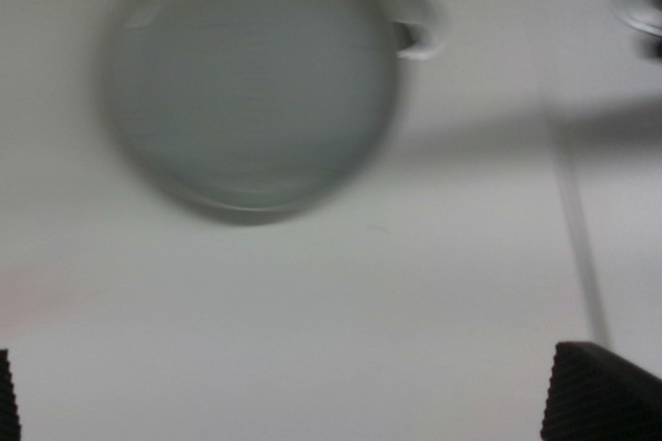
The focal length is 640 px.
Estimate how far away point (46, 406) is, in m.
0.343
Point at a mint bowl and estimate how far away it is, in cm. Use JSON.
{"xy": [250, 86], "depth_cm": 40.7}
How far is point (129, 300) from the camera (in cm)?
36.2
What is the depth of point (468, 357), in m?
0.386
